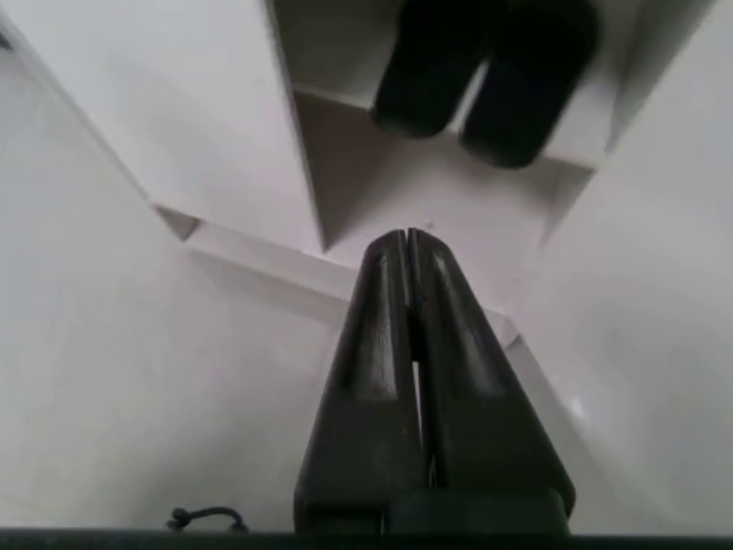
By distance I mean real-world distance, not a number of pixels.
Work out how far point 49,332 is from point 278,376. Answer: Somewhere around 353 mm.
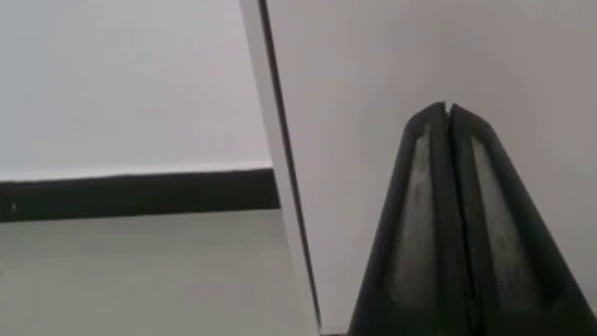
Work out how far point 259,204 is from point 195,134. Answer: Somewhere around 118 mm.
